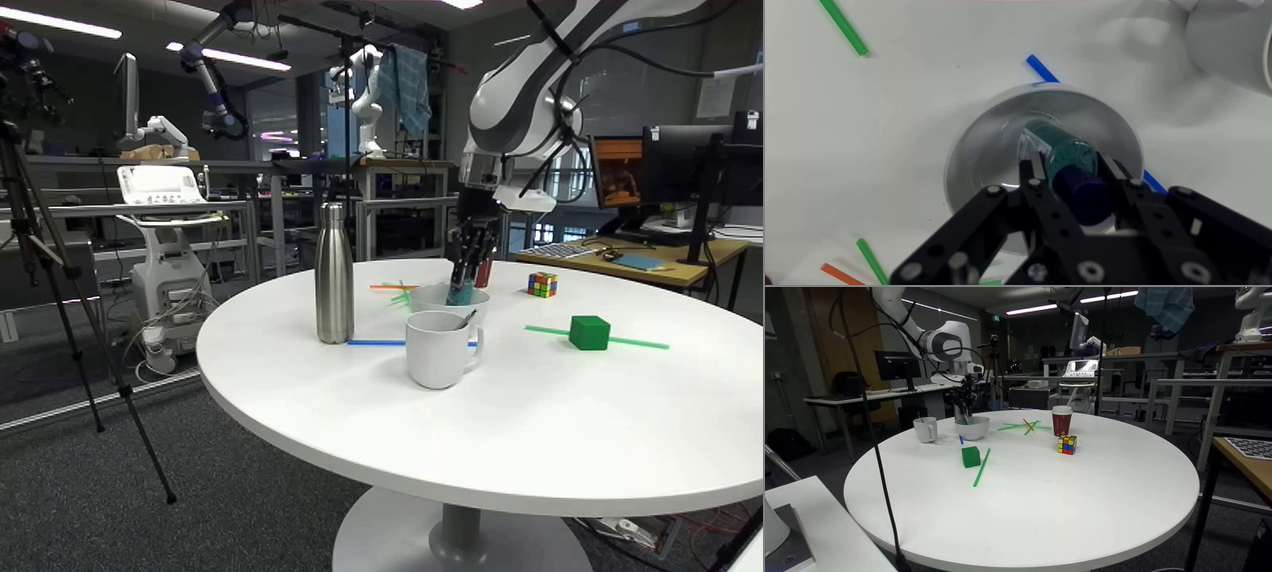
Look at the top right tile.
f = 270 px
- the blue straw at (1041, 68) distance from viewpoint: 25 centimetres.
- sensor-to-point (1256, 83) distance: 18 centimetres.
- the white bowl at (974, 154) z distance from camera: 25 centimetres.
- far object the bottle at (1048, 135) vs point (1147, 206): The bottle at (1048, 135).
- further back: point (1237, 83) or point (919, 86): Point (919, 86).
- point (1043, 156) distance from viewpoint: 17 centimetres.
